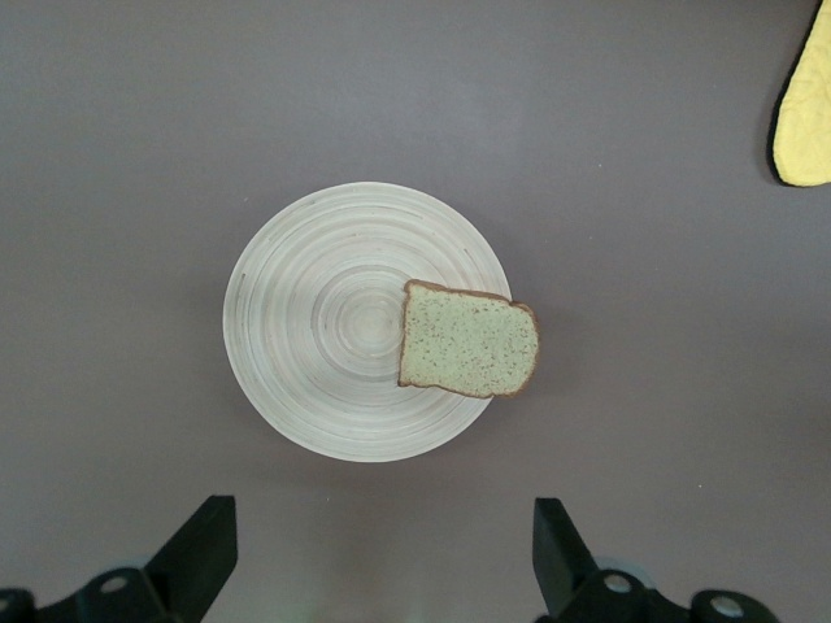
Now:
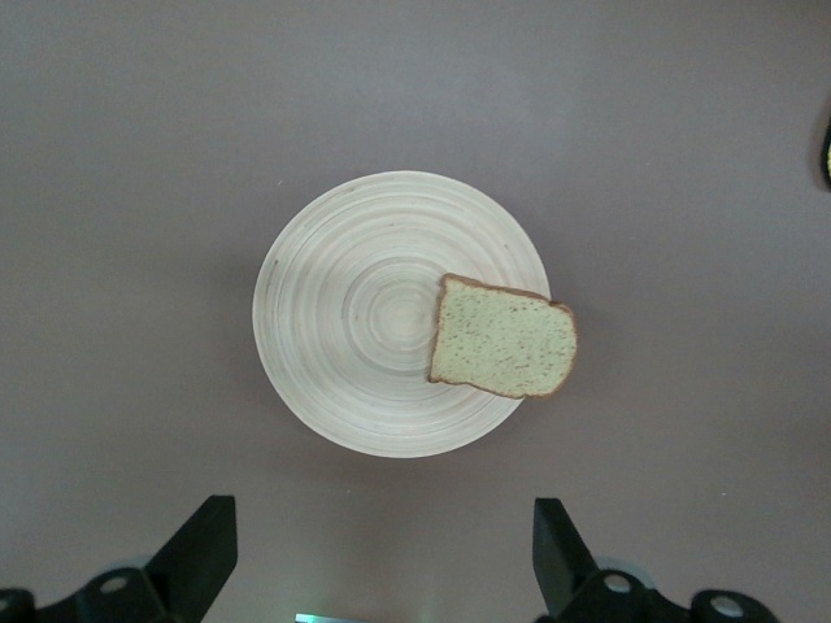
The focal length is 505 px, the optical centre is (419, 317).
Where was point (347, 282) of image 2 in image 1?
[314, 292]
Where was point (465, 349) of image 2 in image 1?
[432, 352]
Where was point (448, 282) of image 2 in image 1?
[412, 287]
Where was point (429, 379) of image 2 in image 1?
[399, 383]
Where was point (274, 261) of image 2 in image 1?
[241, 275]
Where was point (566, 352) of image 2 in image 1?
[529, 350]
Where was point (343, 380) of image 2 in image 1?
[315, 389]
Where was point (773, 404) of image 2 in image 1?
[740, 394]
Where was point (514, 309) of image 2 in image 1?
[476, 311]
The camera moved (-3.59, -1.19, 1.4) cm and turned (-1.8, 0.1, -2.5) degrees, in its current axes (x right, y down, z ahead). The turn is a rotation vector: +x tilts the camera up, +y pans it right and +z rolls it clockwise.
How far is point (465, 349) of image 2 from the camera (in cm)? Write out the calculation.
Same point in image 1: (432, 352)
Lens distortion: small
Corrected for the turn = (432, 352) rotated by (1.8, -0.1, 2.5) degrees = (430, 337)
Shift in x = 430 - 465 = -35 px
Pixels from centre = 430 - 419 = 11 px
Depth = (focal length · move right - pixels from centre · move ahead) / shift = (505 · (-3.59) - 11 · 1.4) / (-35) = (-1812.95 - 15.4) / (-35) = -1828.35 / (-35) = 52.2 cm
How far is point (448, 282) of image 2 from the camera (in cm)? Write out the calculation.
Same point in image 1: (412, 287)
Lens distortion: small
Corrected for the turn = (412, 287) rotated by (1.8, -0.1, 2.5) degrees = (413, 271)
Shift in x = 413 - 448 = -35 px
Pixels from centre = 413 - 419 = -6 px
Depth = (focal length · move right - pixels from centre · move ahead) / shift = (505 · (-3.59) - (-6) · 1.4) / (-35) = (-1812.95 - (-8.4)) / (-35) = -1804.55 / (-35) = 51.6 cm
